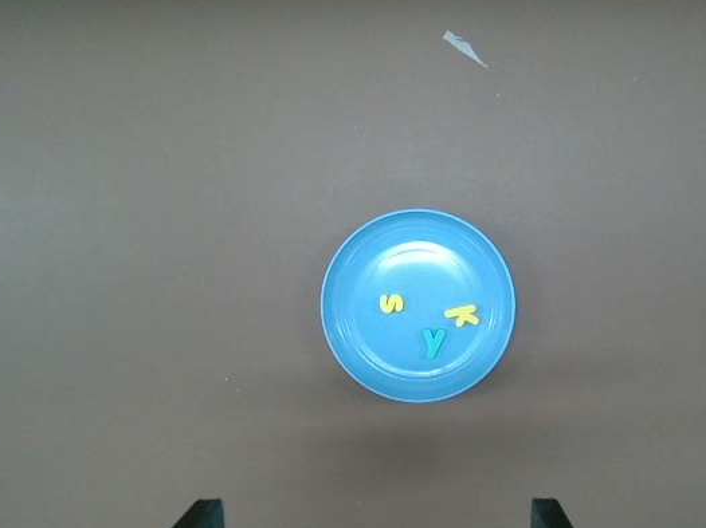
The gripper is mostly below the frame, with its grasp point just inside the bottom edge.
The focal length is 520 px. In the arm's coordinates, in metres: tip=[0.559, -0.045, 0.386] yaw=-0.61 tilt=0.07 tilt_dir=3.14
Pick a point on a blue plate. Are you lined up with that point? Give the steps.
Blue plate: pixel (418, 295)
Going straight down, the gripper lands at: (423, 326)
Offset right in the image ≈ -0.005 m
Offset up in the image ≈ 0.032 m
Image right, in the arm's axes = (cos(yaw), sin(yaw)) = (cos(-0.61), sin(-0.61)) = (0.820, -0.573)
Image up, in the arm's axes = (-sin(yaw), cos(yaw)) = (0.573, 0.820)
Move = offset right × image right + offset up × image up = -0.005 × (0.820, -0.573) + 0.032 × (0.573, 0.820) = (0.014, 0.029) m
Target = tip + move = (0.559, -0.045) + (0.014, 0.029) = (0.573, -0.016) m
Length of the move = √(0.014² + 0.029²) = 0.032 m
Lined up (within 0.02 m)? 0.032 ≥ 0.02, so no
